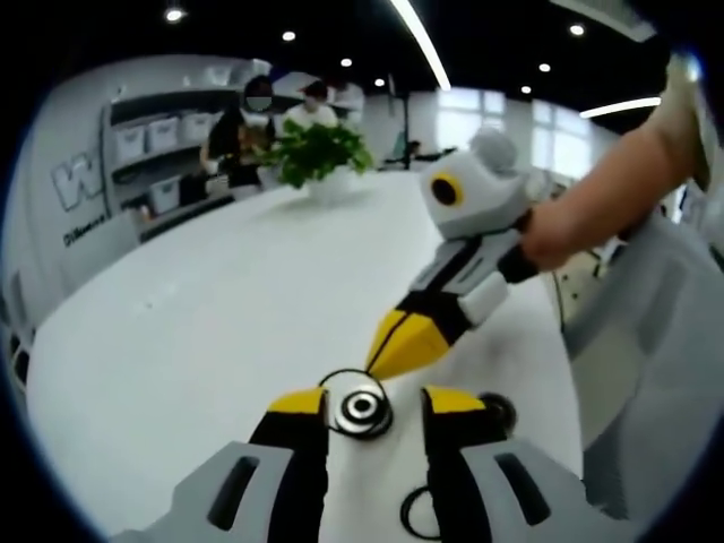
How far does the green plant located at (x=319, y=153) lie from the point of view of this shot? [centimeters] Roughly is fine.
64
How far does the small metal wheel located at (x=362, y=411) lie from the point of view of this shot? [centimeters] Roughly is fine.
15
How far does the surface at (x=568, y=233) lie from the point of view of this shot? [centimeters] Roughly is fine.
15
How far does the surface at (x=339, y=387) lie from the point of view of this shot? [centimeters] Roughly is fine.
19
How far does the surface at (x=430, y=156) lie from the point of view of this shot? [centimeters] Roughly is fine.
331
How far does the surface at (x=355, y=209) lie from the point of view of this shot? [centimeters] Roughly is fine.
67
